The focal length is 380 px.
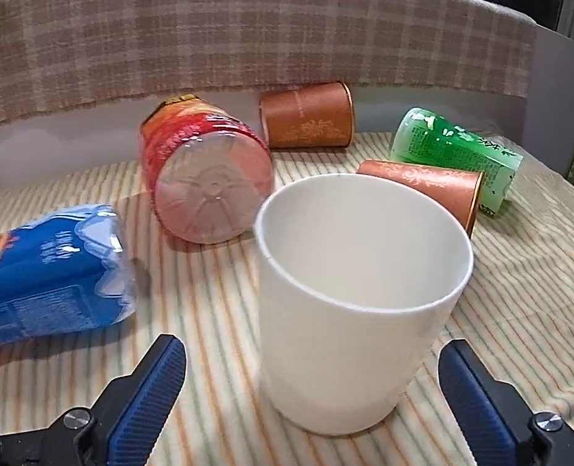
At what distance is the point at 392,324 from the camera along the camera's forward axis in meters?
0.101

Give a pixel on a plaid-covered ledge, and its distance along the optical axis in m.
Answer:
(183, 31), 0.305 m

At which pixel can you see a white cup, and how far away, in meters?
[356, 308], 0.098 meters

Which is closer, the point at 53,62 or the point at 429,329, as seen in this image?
the point at 429,329

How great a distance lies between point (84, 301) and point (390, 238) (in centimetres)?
14.5

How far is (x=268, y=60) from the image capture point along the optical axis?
1.148 feet

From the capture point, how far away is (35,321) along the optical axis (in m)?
0.157

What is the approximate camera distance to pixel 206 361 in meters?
0.187

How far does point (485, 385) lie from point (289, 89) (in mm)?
353

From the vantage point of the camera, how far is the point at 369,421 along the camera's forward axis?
0.150m

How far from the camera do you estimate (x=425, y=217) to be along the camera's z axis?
143 mm

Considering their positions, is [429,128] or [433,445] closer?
[433,445]

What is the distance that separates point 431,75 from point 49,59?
0.424 m

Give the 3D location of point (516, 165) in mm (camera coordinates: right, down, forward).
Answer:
(198, -60, 284)

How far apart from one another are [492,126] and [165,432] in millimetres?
582

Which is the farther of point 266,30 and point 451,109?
point 451,109

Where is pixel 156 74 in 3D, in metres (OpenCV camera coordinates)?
(-0.124, -0.149, 0.322)

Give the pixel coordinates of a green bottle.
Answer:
(458, 153)

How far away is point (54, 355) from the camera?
0.581 ft

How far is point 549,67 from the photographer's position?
0.481 metres

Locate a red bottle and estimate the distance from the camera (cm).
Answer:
(207,178), 23.0 cm
